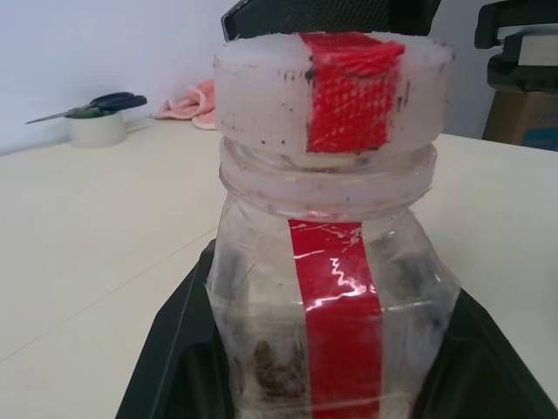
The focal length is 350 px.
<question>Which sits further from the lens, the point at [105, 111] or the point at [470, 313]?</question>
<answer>the point at [105, 111]</answer>
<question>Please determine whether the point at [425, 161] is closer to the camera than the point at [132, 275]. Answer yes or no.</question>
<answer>yes</answer>
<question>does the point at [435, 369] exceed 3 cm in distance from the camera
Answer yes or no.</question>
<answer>yes</answer>
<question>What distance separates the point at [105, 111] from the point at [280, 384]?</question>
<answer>60.4 cm</answer>
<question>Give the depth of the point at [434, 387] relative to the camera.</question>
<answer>6.3 cm</answer>
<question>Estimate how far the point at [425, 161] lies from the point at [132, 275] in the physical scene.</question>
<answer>26.4 cm</answer>
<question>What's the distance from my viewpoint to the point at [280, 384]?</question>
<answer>6.0 cm</answer>
